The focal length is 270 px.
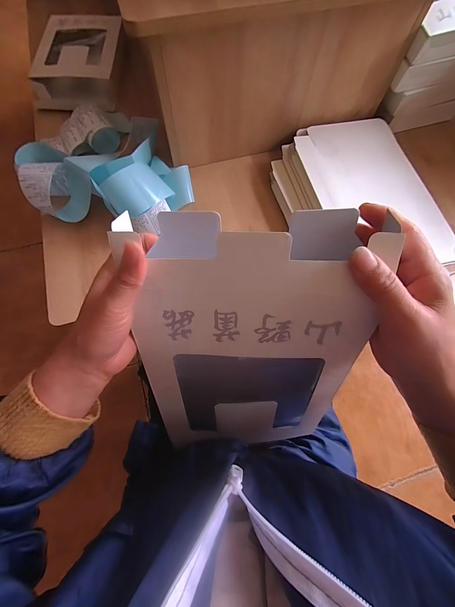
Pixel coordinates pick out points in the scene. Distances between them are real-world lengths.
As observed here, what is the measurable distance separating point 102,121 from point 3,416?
2.246ft

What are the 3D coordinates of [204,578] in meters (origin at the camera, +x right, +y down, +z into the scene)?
(-0.013, 0.160, 0.156)

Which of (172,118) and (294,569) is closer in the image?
(294,569)

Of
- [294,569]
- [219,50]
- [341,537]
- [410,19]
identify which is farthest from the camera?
[410,19]

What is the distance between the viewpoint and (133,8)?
39.3 centimetres

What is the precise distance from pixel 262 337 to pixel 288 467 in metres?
0.125

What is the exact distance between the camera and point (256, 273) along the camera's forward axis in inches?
8.14

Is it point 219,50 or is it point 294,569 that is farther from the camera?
point 219,50

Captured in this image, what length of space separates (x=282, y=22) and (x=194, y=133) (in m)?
0.240

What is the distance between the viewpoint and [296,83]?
55.4 cm

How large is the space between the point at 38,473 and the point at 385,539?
0.269 m

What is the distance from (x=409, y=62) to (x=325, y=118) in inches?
6.93

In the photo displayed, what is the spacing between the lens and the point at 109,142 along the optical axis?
0.666m

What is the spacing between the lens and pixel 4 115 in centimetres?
135.9

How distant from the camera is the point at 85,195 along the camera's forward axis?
592mm

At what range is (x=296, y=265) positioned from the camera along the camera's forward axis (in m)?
0.201

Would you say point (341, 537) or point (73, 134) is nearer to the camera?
point (341, 537)

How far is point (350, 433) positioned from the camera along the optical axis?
918mm

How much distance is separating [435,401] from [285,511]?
0.142m

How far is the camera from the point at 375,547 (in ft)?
0.591

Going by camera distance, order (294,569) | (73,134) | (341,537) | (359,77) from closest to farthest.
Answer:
(294,569) < (341,537) < (359,77) < (73,134)

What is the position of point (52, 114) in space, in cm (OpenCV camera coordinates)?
(-48.5, -52.2, 74.4)

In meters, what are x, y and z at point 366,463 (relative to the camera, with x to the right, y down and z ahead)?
(0.450, 0.517, 0.870)
